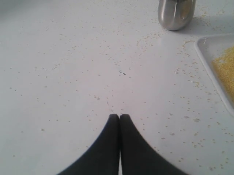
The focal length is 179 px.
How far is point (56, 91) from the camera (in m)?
0.310
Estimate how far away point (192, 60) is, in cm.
33.0
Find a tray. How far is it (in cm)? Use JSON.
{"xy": [205, 42], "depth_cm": 35.1}
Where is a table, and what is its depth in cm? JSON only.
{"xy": [73, 72], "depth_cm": 33.8}
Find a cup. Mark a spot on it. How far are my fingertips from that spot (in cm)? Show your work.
Where the fingertips would meet: at (119, 127), depth ≈ 12.0 cm
Cup: at (176, 15), depth ≈ 36.9 cm
Forward = object depth - fingertip depth = 36.9 - 12.0 = 24.9 cm
Right of the fingertips ≈ 11.9 cm
Down from the fingertips ≈ -16.3 cm
Total distance = sqrt(forward^2 + right^2 + down^2) = sqrt(24.9^2 + 11.9^2 + (-16.3)^2) = 32.1 cm
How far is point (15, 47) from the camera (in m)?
0.417
